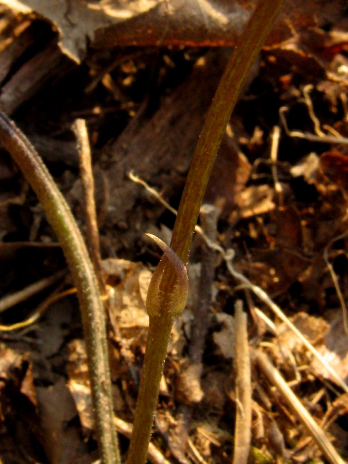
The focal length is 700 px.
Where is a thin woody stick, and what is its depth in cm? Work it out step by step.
Location: (89, 198)
Endpoints: (80, 119), (102, 293)
Apparent size = sqrt((102 - 80)**2 + (293 - 119)**2) = 175 px
Physical size ~ 3.3 cm
Distance = focal length * physical size / apparent size = 700 * 3.3 / 175 = 13.2 cm
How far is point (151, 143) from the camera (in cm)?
15.1
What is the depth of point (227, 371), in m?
0.129
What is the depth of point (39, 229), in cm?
14.0
